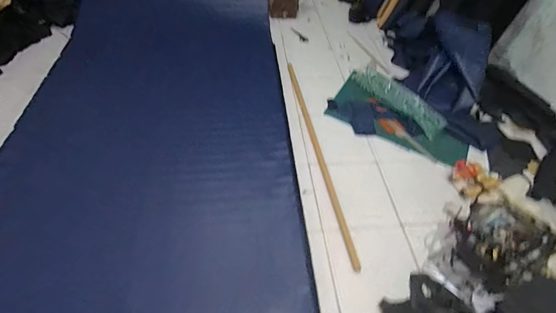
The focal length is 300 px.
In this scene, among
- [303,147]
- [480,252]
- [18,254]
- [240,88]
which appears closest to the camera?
[480,252]

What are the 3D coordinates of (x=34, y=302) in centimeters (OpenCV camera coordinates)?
(-100.9, 60.3, 124.5)

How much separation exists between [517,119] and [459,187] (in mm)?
929

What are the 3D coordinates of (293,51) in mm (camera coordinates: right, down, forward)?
(127, -849, 2431)

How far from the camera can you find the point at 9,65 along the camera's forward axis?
2068 mm

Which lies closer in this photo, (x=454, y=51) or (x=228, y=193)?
(x=228, y=193)

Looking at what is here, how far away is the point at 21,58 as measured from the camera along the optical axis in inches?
85.83

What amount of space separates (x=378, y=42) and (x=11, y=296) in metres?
2.851

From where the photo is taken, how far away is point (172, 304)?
1.338 meters

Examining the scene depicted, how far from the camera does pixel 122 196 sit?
4.858 feet

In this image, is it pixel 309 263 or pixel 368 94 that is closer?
pixel 309 263

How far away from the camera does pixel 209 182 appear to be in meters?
1.605

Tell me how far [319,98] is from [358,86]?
0.991ft

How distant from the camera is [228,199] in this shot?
1.572m

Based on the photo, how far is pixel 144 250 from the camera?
1442 mm

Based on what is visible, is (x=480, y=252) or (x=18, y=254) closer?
(x=480, y=252)

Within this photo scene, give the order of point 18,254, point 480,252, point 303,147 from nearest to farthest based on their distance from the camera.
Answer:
point 480,252 < point 18,254 < point 303,147

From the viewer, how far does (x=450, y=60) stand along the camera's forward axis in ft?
6.308

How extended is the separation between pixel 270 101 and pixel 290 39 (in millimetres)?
851

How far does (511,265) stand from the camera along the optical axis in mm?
1007

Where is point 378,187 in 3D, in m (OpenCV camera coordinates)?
(0.529, 0.163, 1.584)

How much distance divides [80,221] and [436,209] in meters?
1.748

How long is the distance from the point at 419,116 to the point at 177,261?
5.354 feet
